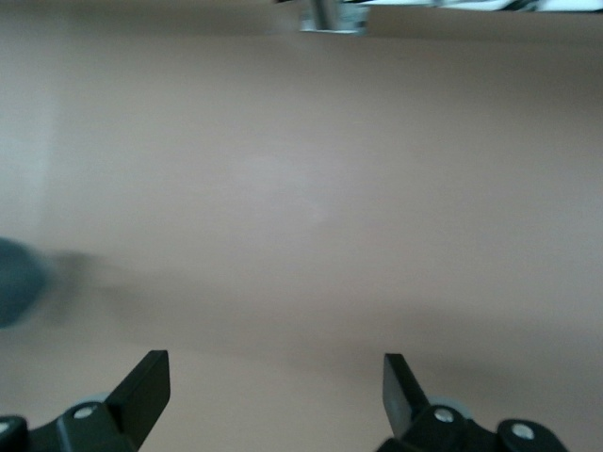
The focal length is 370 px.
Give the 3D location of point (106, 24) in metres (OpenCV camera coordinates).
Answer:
(-0.309, -0.318, 0.566)

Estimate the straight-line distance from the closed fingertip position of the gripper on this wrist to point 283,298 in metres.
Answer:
0.345

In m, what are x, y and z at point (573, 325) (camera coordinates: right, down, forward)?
(0.327, 0.119, 0.438)

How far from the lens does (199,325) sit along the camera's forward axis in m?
0.529

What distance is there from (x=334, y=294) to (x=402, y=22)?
1.228 ft

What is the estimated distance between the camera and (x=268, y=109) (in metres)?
0.514

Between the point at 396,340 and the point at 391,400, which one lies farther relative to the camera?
the point at 396,340

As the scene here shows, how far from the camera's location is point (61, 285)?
1.884ft

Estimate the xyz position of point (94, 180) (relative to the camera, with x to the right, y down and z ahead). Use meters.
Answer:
(-0.327, -0.074, 0.566)

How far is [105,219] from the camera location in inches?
22.09

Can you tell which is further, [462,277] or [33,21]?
[33,21]

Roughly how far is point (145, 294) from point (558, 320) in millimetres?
559

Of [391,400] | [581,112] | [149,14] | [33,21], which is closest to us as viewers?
[391,400]

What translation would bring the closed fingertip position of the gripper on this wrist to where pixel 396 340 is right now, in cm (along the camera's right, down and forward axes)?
(13.2, 8.8, 31.3)

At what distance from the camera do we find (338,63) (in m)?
0.496

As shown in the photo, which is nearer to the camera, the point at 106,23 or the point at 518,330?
the point at 518,330

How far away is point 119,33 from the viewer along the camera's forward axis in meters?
0.562

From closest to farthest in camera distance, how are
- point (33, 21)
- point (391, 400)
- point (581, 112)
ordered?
point (391, 400) < point (581, 112) < point (33, 21)

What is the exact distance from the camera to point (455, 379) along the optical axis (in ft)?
1.516

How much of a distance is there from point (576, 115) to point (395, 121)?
0.215 meters

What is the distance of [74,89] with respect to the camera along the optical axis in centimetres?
57.6

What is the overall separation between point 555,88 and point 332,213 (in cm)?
31.6

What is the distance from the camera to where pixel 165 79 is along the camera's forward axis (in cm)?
54.6

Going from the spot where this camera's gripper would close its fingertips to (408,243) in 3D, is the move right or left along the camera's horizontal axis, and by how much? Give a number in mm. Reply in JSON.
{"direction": "right", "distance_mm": 147}

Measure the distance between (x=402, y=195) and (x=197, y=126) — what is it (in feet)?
1.018

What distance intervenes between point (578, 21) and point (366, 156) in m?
0.298

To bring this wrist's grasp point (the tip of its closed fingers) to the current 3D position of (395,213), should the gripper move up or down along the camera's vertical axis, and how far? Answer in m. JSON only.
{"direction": "up", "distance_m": 0.078}
